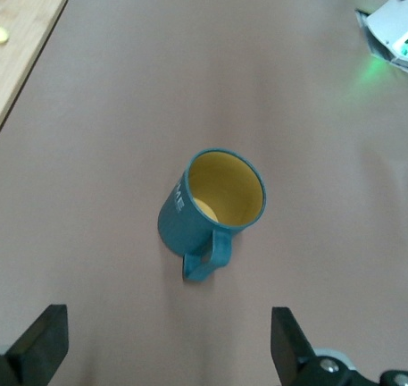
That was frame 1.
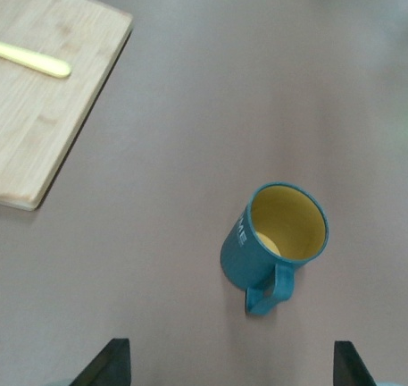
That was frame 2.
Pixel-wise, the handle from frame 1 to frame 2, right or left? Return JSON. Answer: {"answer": "right"}
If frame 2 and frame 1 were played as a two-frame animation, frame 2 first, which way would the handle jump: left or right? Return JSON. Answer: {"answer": "left"}
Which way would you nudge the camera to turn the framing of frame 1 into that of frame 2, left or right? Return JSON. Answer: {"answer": "left"}
